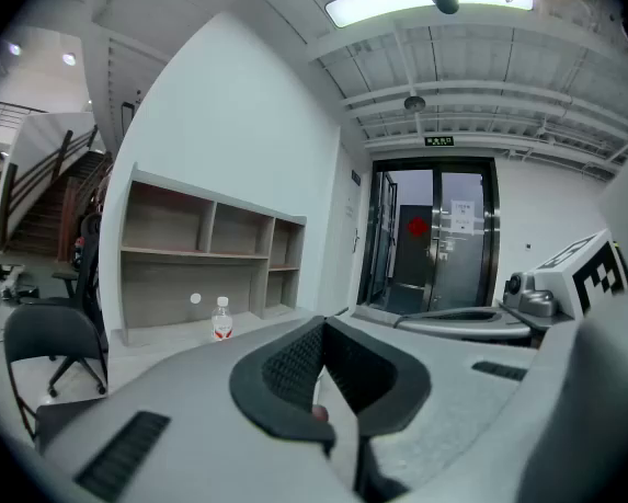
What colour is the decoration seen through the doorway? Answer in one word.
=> Red
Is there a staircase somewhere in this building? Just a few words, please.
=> Yes, on the far left.
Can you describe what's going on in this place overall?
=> This is a wide, fisheye-style view of an indoor space with white walls and an exposed white ceiling, seen from behind a dark gripper. A desk with wooden-looking shelves stands against the wall on the left, with a bottle on it. Further back there is a dark-framed glass door, and a staircase is visible at the far left.
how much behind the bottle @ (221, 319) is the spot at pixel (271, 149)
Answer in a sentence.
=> That's about 40 centimeters.
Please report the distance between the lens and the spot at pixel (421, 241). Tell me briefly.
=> Maybe 231 centimeters.
